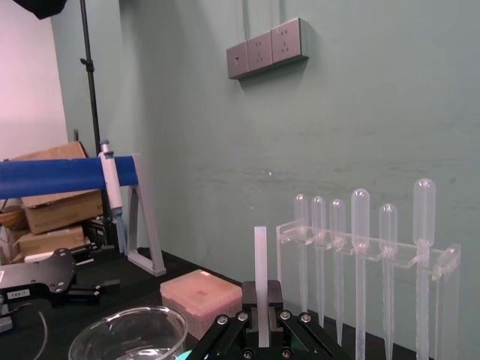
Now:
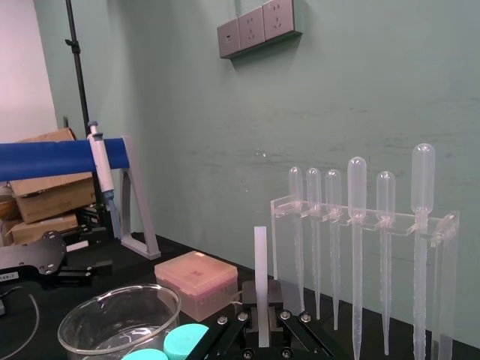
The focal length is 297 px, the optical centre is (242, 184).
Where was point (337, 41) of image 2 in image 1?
[343, 66]
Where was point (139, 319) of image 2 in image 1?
[146, 341]
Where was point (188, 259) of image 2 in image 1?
[193, 278]
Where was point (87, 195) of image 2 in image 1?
[94, 207]
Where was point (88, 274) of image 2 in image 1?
[96, 293]
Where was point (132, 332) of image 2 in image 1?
[139, 353]
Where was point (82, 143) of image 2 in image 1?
[94, 161]
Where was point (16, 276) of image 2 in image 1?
[28, 293]
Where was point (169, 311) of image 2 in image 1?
[175, 333]
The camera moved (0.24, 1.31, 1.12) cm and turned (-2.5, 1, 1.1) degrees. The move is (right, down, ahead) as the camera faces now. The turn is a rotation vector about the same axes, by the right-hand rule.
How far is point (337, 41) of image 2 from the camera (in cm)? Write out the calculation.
Same point in image 1: (343, 66)
Lens distortion: small
With the camera's turn undone = (343, 66) rotated by (2.5, -1, -1.1) degrees = (337, 50)
Shift in y = 50 - 41 = 9 px, too small to triangulate
Depth by eye: about 64.2 cm
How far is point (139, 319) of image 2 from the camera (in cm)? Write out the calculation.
Same point in image 1: (146, 341)
Lens distortion: small
With the camera's turn undone = (146, 341) rotated by (2.5, -1, -1.1) degrees = (145, 327)
Shift in y = 327 - 319 = 8 px, too small to triangulate
Depth by eye: about 28.4 cm
